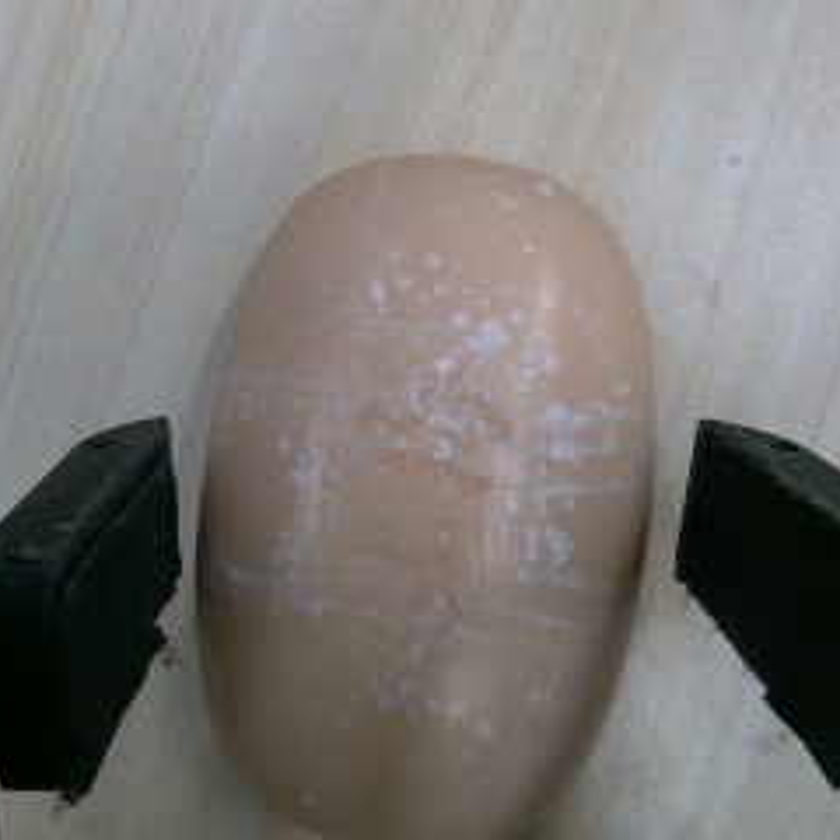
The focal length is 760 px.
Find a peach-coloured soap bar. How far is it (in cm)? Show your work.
Pixel: (428, 474)
Endpoints: (206, 487), (646, 509)
Size in pixels = √((646 − 206)² + (509 − 487)²) = 441 px
Physical size ≈ 5.3 cm
Distance from the camera = focal length × physical size ÷ size in pixels = 760 × 5.3 ÷ 441 = 9.1 cm
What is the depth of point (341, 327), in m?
0.093
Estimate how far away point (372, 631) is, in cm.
8.9
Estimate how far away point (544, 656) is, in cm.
9.0
